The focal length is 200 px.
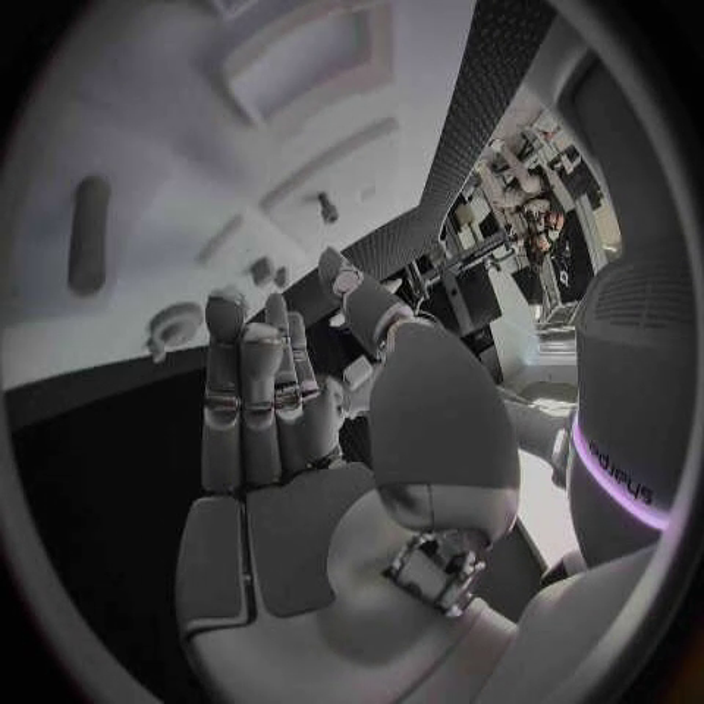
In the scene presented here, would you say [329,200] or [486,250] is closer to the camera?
[329,200]

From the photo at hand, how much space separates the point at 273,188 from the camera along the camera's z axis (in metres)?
0.113

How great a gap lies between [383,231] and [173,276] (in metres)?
0.279

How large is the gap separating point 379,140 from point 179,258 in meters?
0.163

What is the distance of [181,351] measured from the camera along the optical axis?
0.247 metres

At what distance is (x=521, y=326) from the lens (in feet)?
8.939

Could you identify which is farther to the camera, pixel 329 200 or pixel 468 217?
pixel 468 217

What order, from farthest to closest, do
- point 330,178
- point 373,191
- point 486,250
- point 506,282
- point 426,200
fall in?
point 506,282
point 486,250
point 426,200
point 373,191
point 330,178

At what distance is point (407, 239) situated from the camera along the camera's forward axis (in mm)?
378

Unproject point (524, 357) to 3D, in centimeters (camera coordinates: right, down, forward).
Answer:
(339.8, 9.5, 286.2)

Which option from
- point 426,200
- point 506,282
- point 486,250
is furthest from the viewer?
point 506,282

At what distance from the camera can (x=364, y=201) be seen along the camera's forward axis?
0.599 feet

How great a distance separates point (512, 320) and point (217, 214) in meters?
4.110

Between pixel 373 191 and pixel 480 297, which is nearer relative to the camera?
pixel 373 191

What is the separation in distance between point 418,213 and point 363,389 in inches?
9.96

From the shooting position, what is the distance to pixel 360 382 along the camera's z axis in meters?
0.319

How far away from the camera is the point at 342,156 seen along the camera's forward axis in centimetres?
11.4

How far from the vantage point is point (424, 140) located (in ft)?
0.415

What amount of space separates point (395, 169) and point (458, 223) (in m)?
1.347

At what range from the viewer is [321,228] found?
0.624ft

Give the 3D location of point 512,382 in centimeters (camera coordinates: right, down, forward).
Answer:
(332.2, 49.9, 310.1)

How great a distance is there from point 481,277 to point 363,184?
127.9 cm

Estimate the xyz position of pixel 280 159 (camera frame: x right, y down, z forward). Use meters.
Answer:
(-0.040, -0.094, 0.095)
